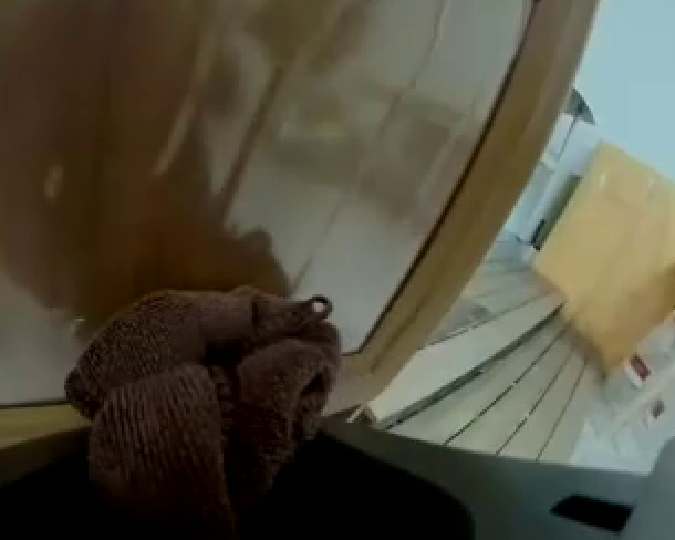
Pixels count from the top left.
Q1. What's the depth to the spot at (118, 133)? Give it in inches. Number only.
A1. 2

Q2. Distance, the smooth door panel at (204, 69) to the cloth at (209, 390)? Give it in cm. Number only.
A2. 7

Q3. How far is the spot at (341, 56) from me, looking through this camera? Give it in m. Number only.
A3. 0.08

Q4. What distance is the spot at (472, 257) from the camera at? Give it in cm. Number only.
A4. 19

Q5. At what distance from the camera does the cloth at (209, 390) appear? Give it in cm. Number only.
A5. 7

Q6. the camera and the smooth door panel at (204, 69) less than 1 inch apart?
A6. No

